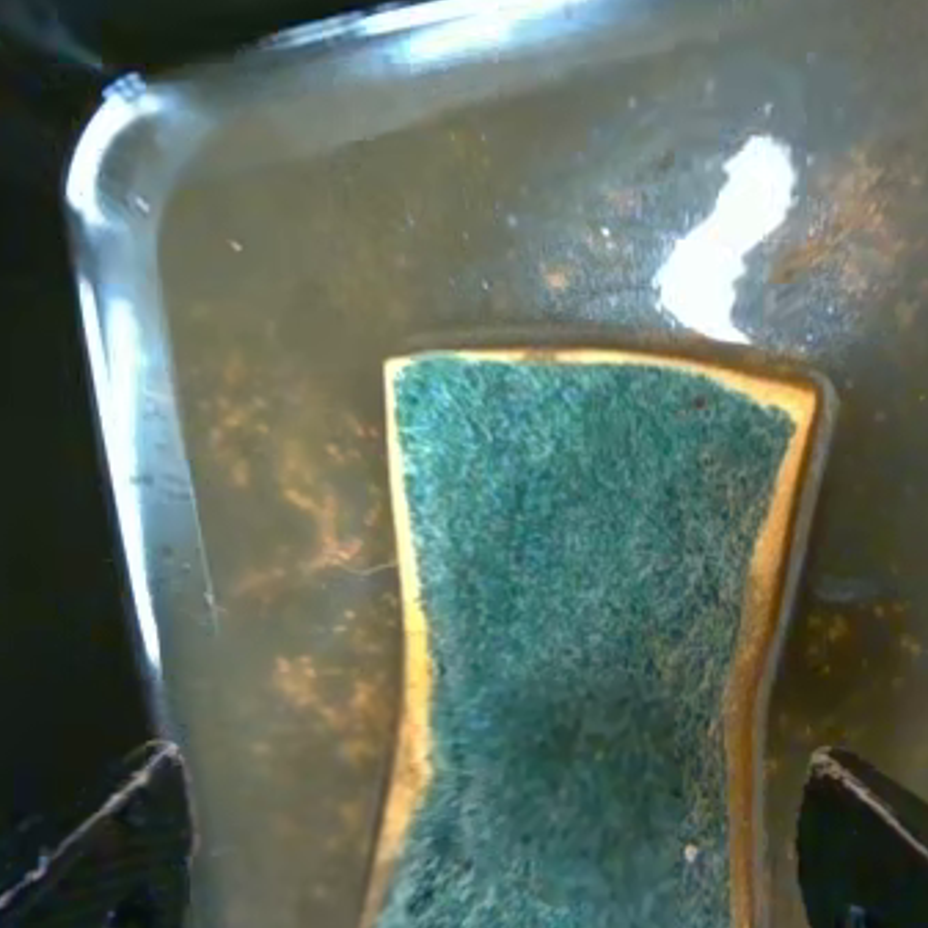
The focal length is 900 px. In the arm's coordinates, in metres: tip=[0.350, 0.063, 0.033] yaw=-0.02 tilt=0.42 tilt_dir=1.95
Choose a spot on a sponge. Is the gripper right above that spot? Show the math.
Sponge: pixel (596, 596)
Going straight down, the gripper lands at: (512, 740)
Error right in the image: about 0.010 m
Error up in the image: about 0.018 m
Image right, in the arm's axes = (cos(yaw), sin(yaw)) = (cos(-0.02), sin(-0.02)) = (1.000, -0.020)
Image up, in the arm's axes = (-sin(yaw), cos(yaw)) = (0.020, 1.000)
Move = error right * image right + error up * image up = 0.010 * (1.000, -0.020) + 0.018 * (0.020, 1.000) = (0.010, 0.018) m
Goal = tip + move = (0.350, 0.063) + (0.010, 0.018) = (0.360, 0.081) m
Distance to move = sqrt(0.010^2 + 0.018^2) = 0.021 m
Lined up (within 0.02 m)? 0.021 >= 0.02, so no
